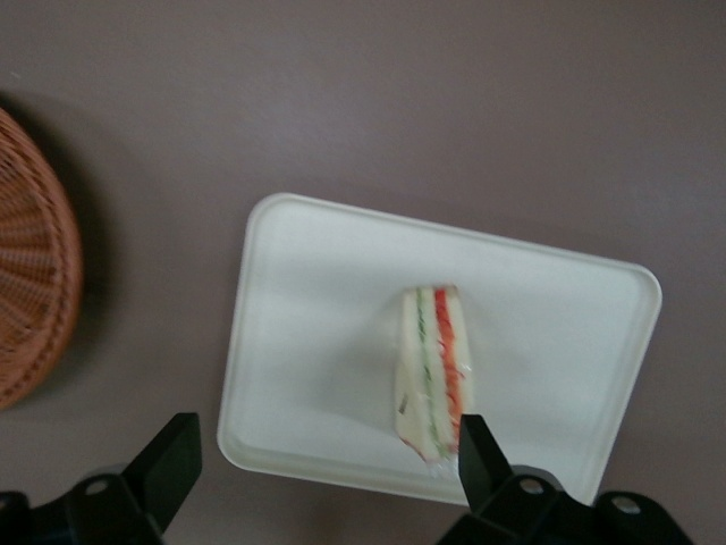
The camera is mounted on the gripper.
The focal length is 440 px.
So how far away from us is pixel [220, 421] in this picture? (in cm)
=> Around 41.6 cm.
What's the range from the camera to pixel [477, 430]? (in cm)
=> About 13.1 cm from the camera.
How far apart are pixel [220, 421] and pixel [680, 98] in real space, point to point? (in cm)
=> I'd say 50.1 cm.
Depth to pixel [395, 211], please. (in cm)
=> Close to 38.9 cm.
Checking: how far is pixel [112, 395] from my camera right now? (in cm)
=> 41.6 cm, roughly.
